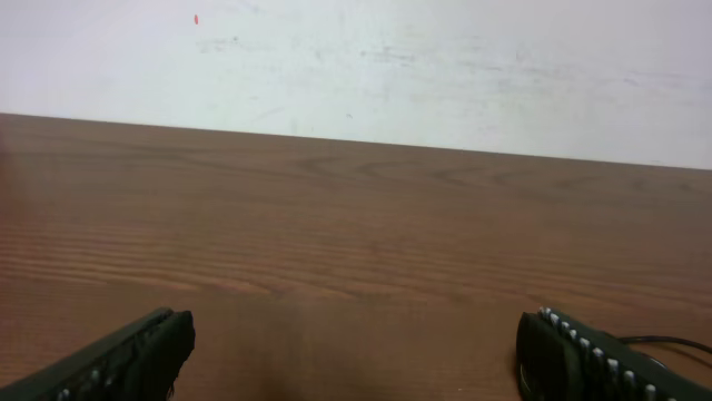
**Would the wood grain remain out ahead of the end effector after it moves 20 in forward?**
No.

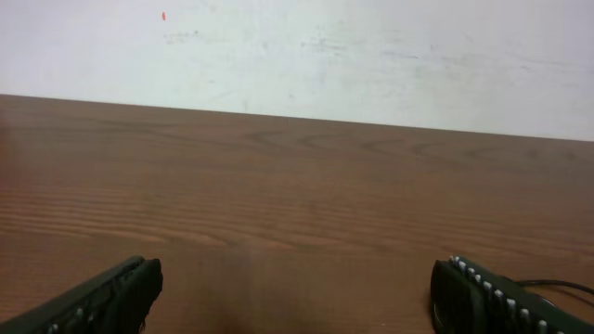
**Would the wood grain remain out ahead of the end effector after it moves 20 in forward?**
No.

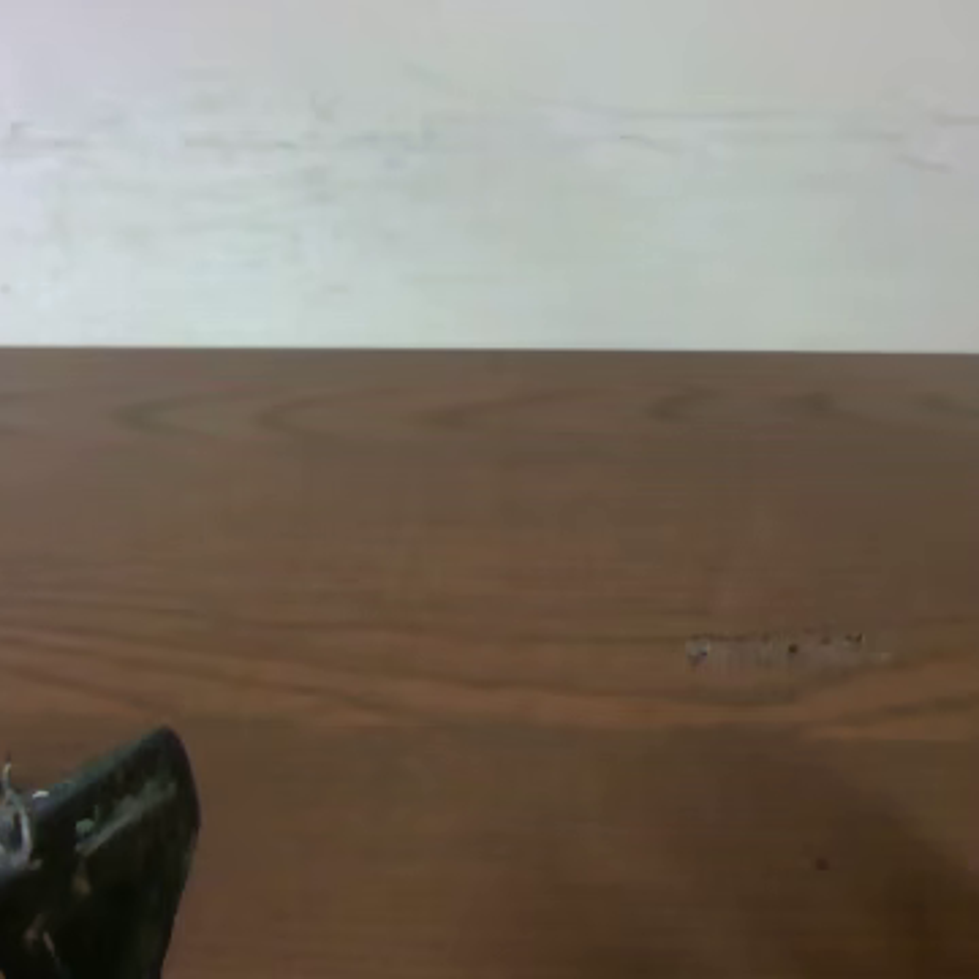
**Would the wood grain remain out ahead of the end effector after it moves 4.7 in forward?**
Yes.

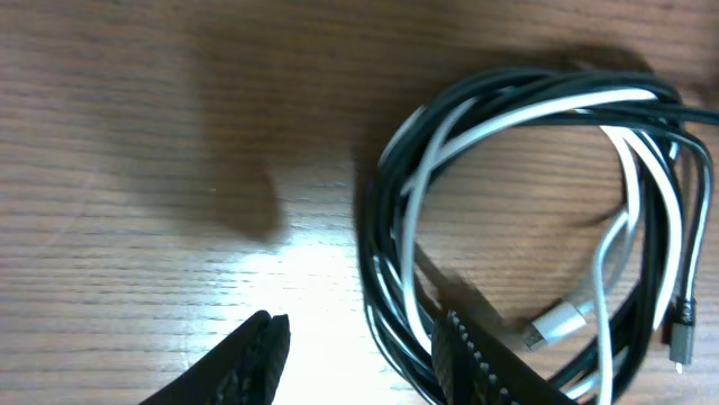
**Would the wood grain remain out ahead of the end effector after it moves 3 in forward?**
No.

